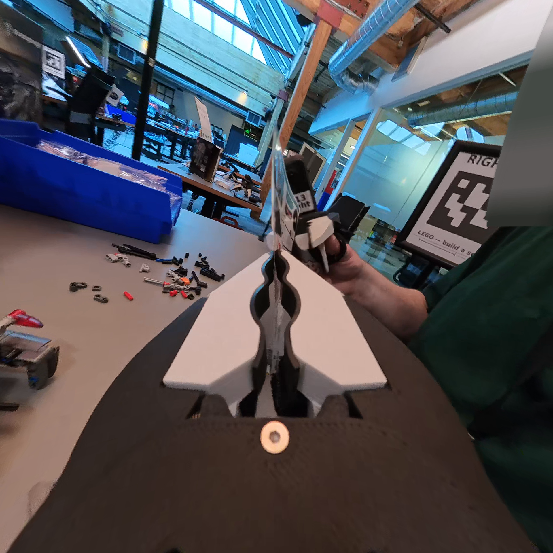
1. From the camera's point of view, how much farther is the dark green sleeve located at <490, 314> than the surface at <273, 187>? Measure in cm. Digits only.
13.6
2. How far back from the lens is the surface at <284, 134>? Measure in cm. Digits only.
370.6
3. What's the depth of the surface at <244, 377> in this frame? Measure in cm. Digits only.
6.9
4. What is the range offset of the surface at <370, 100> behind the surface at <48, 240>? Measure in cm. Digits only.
376.9
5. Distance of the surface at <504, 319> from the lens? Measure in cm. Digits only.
25.3
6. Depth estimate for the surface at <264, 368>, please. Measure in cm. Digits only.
7.8
